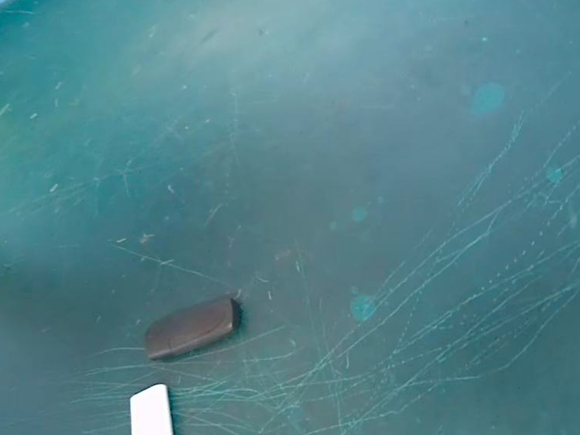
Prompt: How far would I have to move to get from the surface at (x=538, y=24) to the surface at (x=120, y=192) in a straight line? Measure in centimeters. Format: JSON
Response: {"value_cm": 27}

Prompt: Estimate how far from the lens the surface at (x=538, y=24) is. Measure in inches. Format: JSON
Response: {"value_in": 11}

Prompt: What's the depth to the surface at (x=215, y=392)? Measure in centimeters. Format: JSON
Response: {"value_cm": 27}

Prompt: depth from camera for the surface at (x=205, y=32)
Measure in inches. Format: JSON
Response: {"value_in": 16}

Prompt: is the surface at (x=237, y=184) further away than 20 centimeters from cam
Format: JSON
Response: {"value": true}

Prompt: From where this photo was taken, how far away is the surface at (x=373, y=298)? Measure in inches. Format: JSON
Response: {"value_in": 10}

